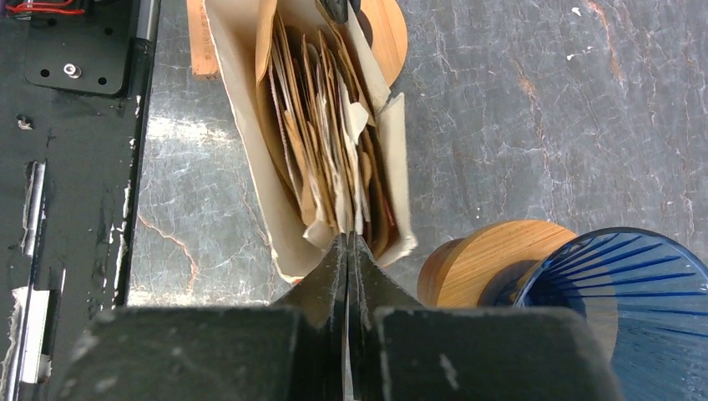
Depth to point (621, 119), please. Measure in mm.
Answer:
Around 356 mm.
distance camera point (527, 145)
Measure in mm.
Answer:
340 mm or so.
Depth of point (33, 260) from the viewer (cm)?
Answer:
Maybe 27 cm.
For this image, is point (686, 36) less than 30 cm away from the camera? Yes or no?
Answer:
No.
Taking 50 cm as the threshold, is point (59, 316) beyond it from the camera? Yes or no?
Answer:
No.
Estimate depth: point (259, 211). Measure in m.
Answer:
About 0.30 m.
